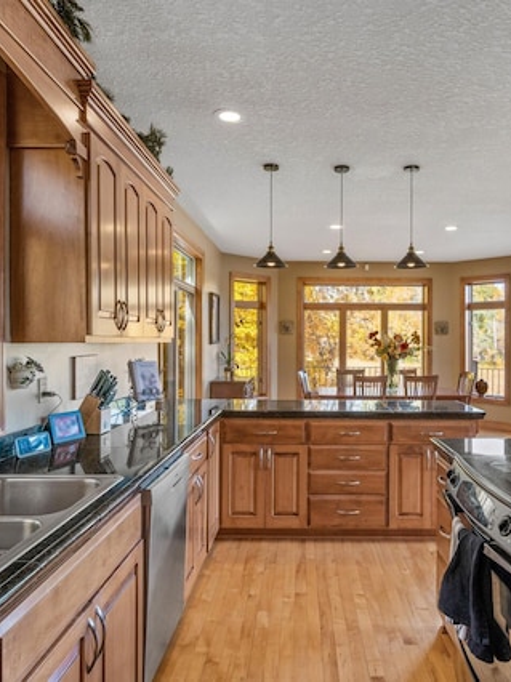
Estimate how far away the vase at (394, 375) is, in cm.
534.0
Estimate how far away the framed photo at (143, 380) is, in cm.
344.7
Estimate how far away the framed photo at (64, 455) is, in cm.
227.8
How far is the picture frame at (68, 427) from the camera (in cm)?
253.3
